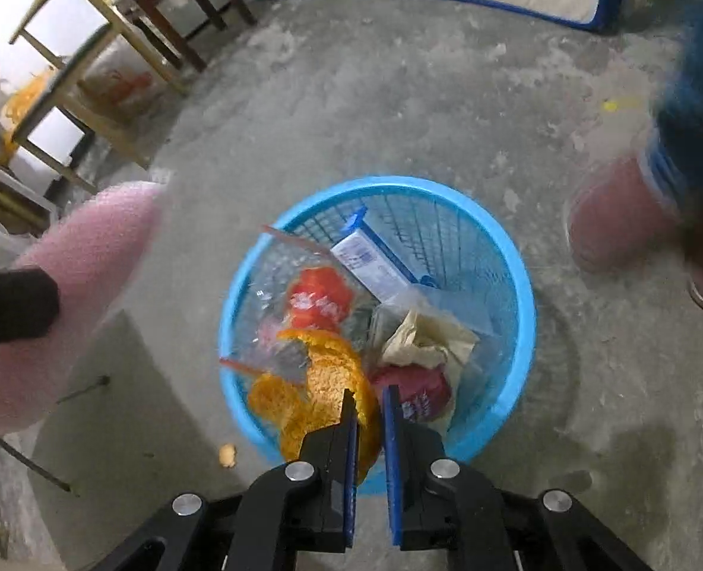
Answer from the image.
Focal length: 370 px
I want to know how far the rough grey concrete floor seen at (311,116) is from the camera. Reply in plain English.
The rough grey concrete floor seen at (311,116) has a depth from the camera of 69.9cm.
I want to know how far the surface at (309,481) is from the camera. Reply in plain English.
The surface at (309,481) has a depth from the camera of 7.3cm.
I want to know how far the surface at (579,448) is from the camera. Reply in plain English.
The surface at (579,448) has a depth from the camera of 32.5cm.
I want to know how far the surface at (134,296) is from the camera. Reply in plain English.
The surface at (134,296) has a depth from the camera of 70.9cm.
I want to know how far the surface at (464,294) is from the camera. Reply in plain English.
The surface at (464,294) has a depth from the camera of 31.5cm.
I want to know how far the surface at (319,141) is from the camera. Reply in plain English.
The surface at (319,141) has a depth from the camera of 65.5cm.
whats closer to the camera the surface at (361,244) or the surface at (427,501)
Reply in plain English.
Of the surface at (361,244) and the surface at (427,501), the one in front from the camera's view is the surface at (427,501).
